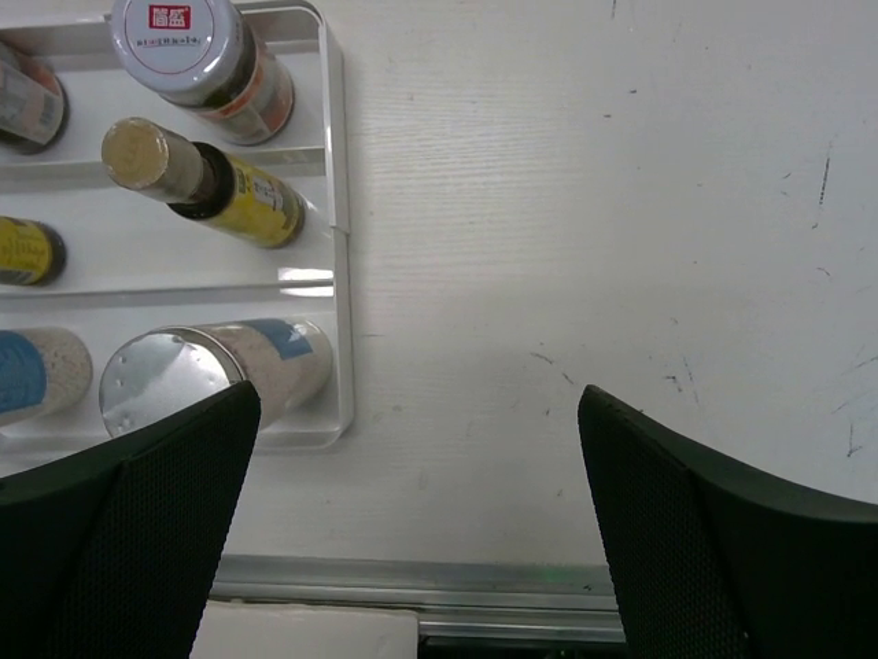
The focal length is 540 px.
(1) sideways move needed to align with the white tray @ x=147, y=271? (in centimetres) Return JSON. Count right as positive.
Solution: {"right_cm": -19.4}
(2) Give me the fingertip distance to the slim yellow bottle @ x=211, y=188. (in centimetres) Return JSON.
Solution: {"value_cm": 15.7}
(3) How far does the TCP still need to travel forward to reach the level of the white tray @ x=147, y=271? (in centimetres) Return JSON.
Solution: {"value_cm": 18.2}
